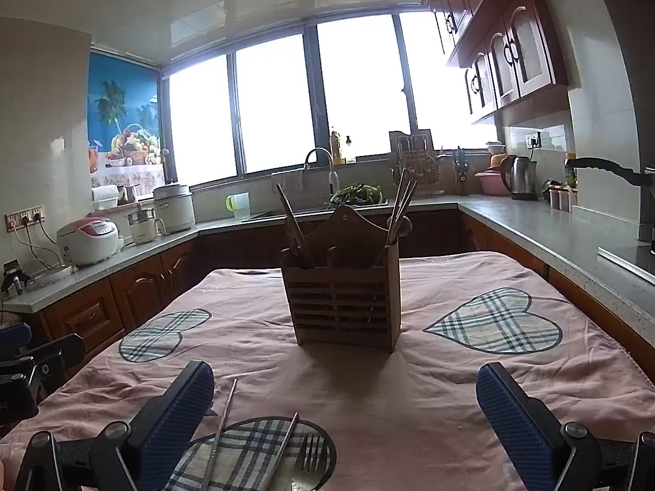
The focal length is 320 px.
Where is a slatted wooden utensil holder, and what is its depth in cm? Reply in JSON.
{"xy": [343, 300], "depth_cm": 40.6}
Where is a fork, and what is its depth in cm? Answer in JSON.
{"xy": [309, 469], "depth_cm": 23.0}
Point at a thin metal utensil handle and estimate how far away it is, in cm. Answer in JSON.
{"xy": [269, 478], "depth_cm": 21.9}
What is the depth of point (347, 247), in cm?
44.1
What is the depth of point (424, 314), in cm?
49.3
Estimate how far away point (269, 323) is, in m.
0.518
